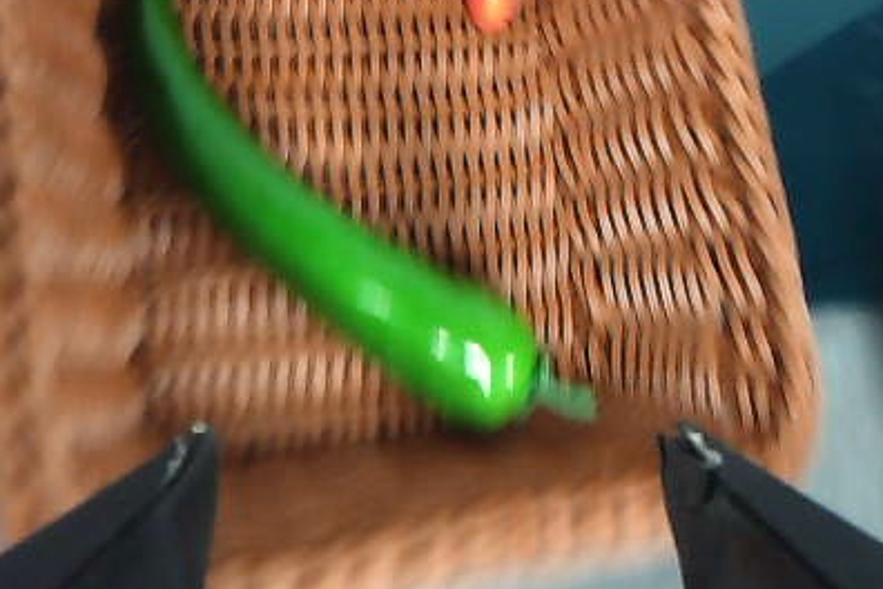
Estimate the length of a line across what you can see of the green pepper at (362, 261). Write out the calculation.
True size ≈ 14.6 cm
Endpoints: (131, 18), (513, 419)
Size in the image = √((513 - 131)² + (419 - 18)²) = 554 px
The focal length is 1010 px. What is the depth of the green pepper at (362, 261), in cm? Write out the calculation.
Depth = focal length · true size / size in the image = 1010 · 14.6 / 554 = 26.6 cm
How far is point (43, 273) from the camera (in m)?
0.21
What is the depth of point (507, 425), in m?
0.28
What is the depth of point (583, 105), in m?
0.31
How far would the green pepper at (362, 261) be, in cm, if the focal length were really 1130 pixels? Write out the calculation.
Depth = focal length · true size / size in the image = 1130 · 14.6 / 554 = 29.8 cm
